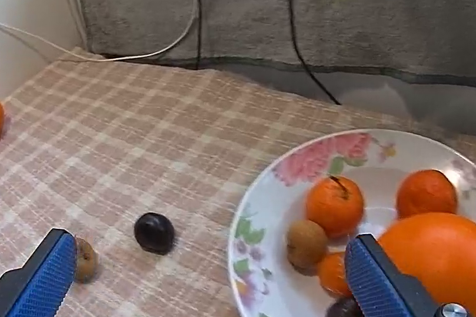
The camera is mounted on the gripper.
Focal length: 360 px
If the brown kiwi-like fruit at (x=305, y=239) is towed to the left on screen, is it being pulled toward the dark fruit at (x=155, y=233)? Yes.
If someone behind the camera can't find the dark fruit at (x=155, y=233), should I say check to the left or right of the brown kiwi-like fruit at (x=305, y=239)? Left.
